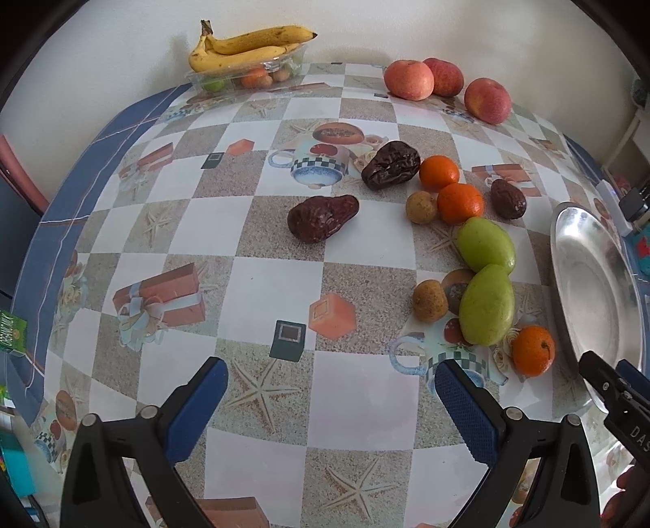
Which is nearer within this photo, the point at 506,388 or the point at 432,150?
the point at 506,388

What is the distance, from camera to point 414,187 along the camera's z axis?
0.207 m

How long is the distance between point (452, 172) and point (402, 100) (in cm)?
19.7

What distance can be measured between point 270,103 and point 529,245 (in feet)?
1.159

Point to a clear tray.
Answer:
(243, 77)

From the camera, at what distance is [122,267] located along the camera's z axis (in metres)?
0.177

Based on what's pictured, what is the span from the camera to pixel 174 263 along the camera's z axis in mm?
178

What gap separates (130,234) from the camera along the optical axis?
192 mm

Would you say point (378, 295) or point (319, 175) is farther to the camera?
point (319, 175)

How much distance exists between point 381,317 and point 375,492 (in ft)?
0.393

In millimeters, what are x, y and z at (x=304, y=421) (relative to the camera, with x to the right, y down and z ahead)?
(-15, 84, 137)

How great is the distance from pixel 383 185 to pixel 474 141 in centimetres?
16.9

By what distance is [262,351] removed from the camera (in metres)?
0.153

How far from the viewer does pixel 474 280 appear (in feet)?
0.471

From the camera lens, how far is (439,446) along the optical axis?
12.7 centimetres

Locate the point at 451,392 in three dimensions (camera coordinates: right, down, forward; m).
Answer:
(0.051, 0.045, 0.089)

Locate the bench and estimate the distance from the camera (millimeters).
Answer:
(264, 284), 171 millimeters

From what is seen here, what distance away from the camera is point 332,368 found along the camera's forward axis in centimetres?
14.9

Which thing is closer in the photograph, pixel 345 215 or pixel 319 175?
pixel 345 215
